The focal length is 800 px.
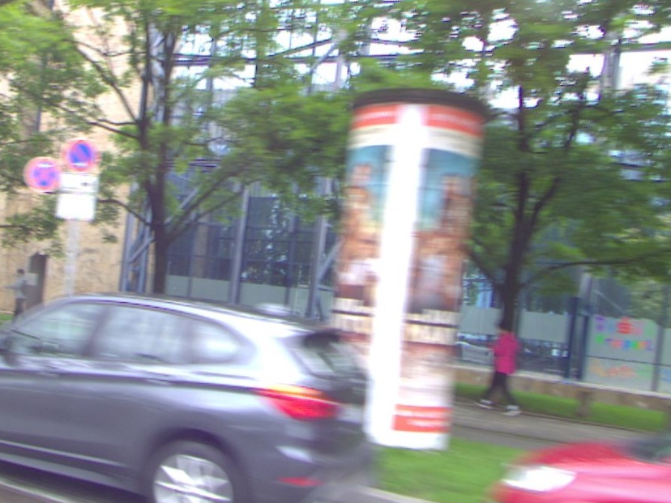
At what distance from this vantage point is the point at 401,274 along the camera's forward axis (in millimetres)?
8819

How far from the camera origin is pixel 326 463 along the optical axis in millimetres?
5249

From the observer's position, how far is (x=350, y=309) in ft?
29.5

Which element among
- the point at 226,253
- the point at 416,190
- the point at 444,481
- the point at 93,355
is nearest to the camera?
the point at 93,355

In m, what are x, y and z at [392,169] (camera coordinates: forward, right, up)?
(8.90, 0.57, 0.83)

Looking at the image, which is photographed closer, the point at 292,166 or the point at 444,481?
the point at 444,481

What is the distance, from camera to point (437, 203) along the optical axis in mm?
8880

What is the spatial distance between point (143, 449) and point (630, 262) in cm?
1256

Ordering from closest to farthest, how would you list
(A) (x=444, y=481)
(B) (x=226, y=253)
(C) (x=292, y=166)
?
(A) (x=444, y=481) < (C) (x=292, y=166) < (B) (x=226, y=253)

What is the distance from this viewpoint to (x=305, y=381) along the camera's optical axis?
17.0 feet

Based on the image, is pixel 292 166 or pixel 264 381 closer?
pixel 264 381

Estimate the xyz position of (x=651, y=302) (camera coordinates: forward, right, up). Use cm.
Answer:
(3038, 1086, -183)

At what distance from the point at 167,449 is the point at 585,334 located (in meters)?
21.6

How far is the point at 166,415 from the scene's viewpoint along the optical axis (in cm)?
533

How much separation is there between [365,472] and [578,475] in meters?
1.51

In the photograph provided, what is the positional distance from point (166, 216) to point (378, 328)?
16141 mm

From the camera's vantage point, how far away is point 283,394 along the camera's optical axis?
205 inches

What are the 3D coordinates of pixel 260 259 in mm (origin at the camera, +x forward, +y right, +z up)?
(31010, -2934, -305)

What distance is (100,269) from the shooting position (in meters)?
30.6

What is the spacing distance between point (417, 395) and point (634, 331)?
59.7 ft

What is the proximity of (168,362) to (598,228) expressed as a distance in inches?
476

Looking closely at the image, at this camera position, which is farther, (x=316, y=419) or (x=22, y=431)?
(x=22, y=431)

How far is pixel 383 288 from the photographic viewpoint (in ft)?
29.0
